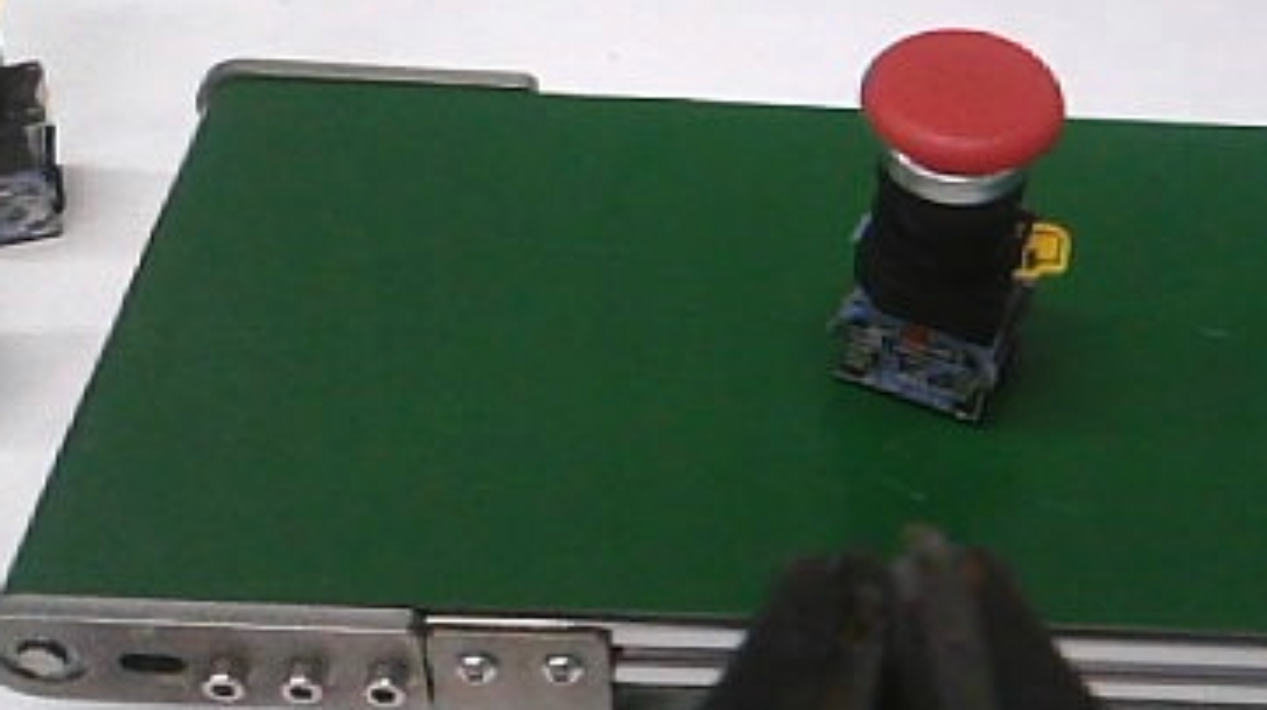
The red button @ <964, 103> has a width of 4 centimeters.
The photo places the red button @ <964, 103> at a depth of 31 centimeters.
